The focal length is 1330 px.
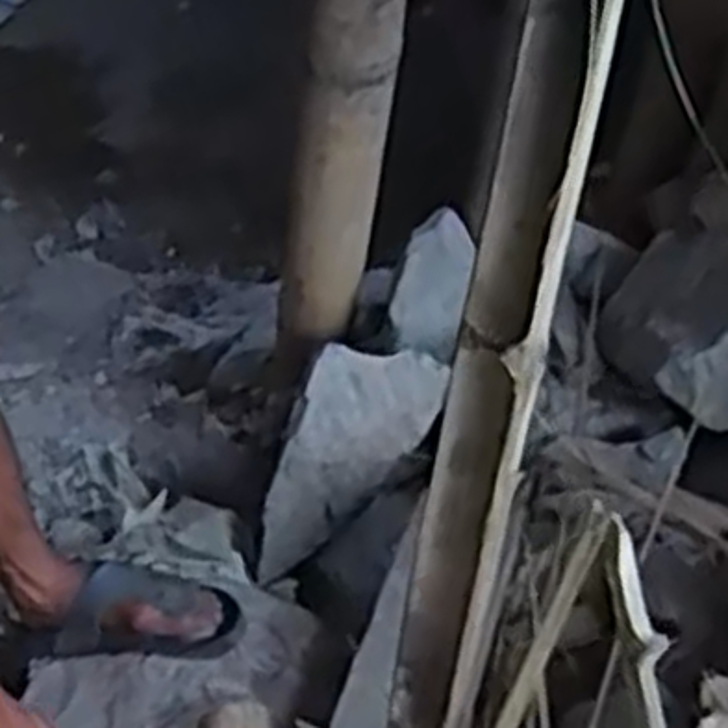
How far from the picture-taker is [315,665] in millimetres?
1359

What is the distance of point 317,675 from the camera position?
1.35 metres

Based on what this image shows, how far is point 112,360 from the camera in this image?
2.01m

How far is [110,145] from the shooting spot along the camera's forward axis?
276.1cm

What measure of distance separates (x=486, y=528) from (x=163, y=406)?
1235 millimetres

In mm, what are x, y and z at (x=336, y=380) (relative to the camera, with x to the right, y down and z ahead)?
(-32, 20, 1518)

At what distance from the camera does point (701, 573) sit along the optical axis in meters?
1.33

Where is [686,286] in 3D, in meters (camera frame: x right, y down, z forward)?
(0.363, -0.087, 1.521)

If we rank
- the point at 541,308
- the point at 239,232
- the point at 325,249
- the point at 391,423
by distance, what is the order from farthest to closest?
1. the point at 239,232
2. the point at 325,249
3. the point at 391,423
4. the point at 541,308

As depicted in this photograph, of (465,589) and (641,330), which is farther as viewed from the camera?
(641,330)

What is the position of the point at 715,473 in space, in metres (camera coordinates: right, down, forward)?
(0.382, 0.119, 1.453)

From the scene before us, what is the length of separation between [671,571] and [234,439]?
0.74m

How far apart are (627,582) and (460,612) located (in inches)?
5.01

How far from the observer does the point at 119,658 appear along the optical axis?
134.8cm

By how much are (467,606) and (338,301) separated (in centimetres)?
101.0

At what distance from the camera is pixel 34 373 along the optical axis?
196.1 cm

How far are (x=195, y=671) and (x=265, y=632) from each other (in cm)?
8.8

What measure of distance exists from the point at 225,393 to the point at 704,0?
0.83m

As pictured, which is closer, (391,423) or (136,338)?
(391,423)

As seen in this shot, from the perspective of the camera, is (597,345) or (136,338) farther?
(136,338)

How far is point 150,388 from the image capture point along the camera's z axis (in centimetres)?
196.8

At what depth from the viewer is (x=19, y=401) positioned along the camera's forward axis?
6.248 feet

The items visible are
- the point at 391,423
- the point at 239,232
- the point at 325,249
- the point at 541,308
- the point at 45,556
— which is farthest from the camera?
the point at 239,232
